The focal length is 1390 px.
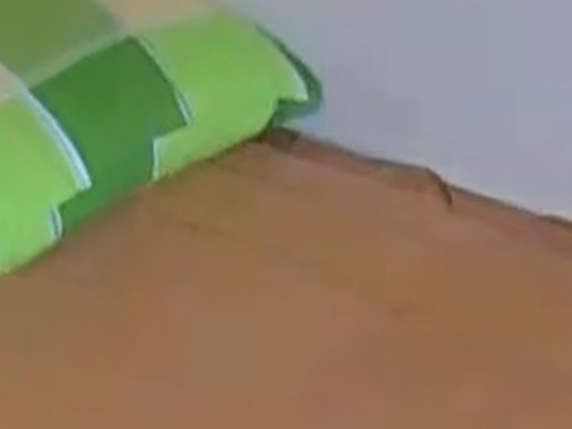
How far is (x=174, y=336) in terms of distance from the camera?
2.777 ft

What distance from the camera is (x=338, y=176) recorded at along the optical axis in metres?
1.087

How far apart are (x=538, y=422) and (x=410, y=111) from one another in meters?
0.421

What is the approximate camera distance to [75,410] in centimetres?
81.7

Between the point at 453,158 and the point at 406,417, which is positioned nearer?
the point at 406,417

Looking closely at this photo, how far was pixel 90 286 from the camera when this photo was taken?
2.854 ft

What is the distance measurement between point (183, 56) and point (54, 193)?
0.164 m

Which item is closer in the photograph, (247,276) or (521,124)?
(247,276)

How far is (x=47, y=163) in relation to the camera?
940mm

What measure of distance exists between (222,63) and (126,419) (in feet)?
1.072

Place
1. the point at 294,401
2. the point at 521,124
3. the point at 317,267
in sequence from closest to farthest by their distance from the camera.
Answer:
the point at 294,401, the point at 317,267, the point at 521,124

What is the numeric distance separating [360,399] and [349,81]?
42.3 centimetres

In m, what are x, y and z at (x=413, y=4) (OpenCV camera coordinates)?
(0.094, -0.157, 1.057)

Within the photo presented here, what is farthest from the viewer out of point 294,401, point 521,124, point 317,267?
point 521,124

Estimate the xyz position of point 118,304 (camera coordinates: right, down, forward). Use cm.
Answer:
(-10.3, 5.6, 85.4)

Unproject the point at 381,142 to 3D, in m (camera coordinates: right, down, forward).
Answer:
(0.084, -0.065, 1.264)

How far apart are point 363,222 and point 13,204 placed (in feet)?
0.850

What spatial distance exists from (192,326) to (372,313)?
0.135 meters

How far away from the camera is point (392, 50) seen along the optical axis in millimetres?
1136

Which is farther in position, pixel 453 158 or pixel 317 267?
pixel 453 158

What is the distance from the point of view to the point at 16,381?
2.701 ft

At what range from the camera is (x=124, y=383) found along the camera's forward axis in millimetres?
826

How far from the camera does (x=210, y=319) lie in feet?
2.826
